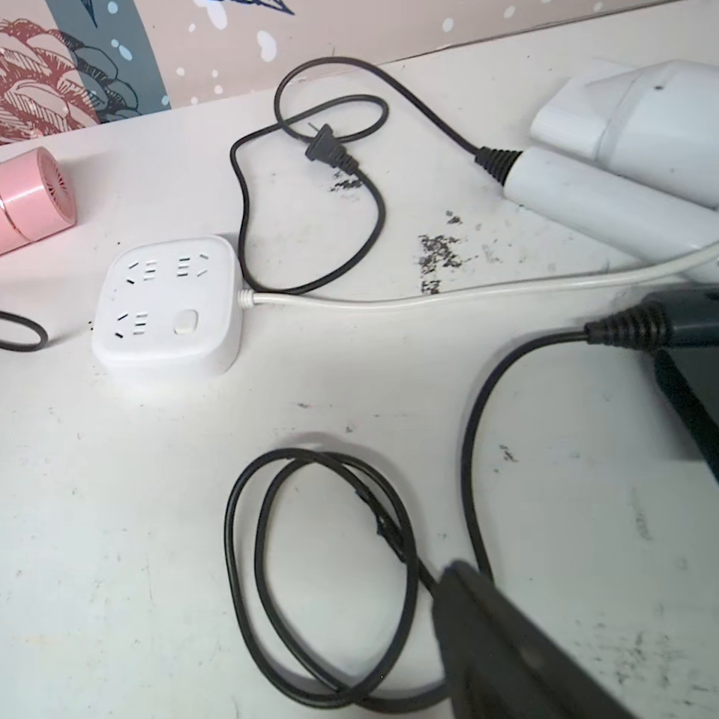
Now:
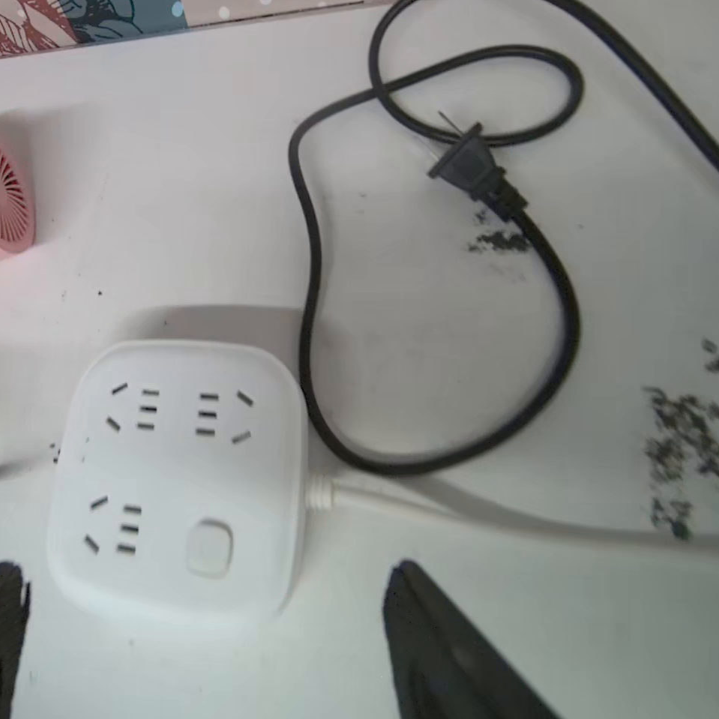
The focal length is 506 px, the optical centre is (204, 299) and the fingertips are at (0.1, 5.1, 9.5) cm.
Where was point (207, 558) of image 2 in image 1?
[184, 325]
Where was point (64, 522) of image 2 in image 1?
[103, 329]
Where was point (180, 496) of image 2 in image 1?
[168, 304]
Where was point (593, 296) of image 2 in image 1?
[393, 200]
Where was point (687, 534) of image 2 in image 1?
[437, 292]
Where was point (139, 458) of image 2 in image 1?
[145, 292]
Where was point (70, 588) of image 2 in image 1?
[106, 358]
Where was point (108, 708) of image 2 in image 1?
[127, 438]
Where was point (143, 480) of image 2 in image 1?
[148, 301]
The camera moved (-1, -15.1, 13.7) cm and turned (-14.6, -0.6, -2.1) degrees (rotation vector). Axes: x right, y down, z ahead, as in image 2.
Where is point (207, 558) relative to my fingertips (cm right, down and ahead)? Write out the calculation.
In image 1: (184, 325)
Lens distortion: small
Without the rotation = (184, 325) rotated by (14.6, 0.6, 2.1) degrees = (190, 194)
Shift in y = 194 - 558 = -364 px
Pixels from centre = 194 - 299 = -105 px
Depth = (focal length * move down - pixels from centre * move ahead) / shift = (506 * (-15.1) - (-105) * 13.7) / (-364) = (-7640.6 - (-1438.5)) / (-364) = -6202.1 / (-364) = 17.0 cm
Right of the camera ~ 0.1 cm
Down from the camera ~ 8.1 cm
Offset = (right, down, depth) - fingertips = (0.1, 8.1, 17.0) - (0.1, 5.1, 9.5) = (0.0, 3.0, 7.5) cm
Between the fingers? no
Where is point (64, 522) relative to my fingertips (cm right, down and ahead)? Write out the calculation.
In image 1: (103, 329)
Lens distortion: small
Without the rotation = (103, 329) rotated by (14.6, 0.6, 2.1) degrees = (108, 195)
Shift in y = 195 - 522 = -327 px
Pixels from centre = 195 - 299 = -104 px
Depth = (focal length * move down - pixels from centre * move ahead) / shift = (506 * (-15.1) - (-104) * 13.7) / (-327) = (-7640.6 - (-1424.8)) / (-327) = -6215.8 / (-327) = 19.0 cm
Right of the camera ~ -5.3 cm
Down from the camera ~ 7.8 cm
Offset = (right, down, depth) - fingertips = (-5.3, 7.8, 19.0) - (0.1, 5.1, 9.5) = (-5.4, 2.7, 9.5) cm
Between the fingers? no
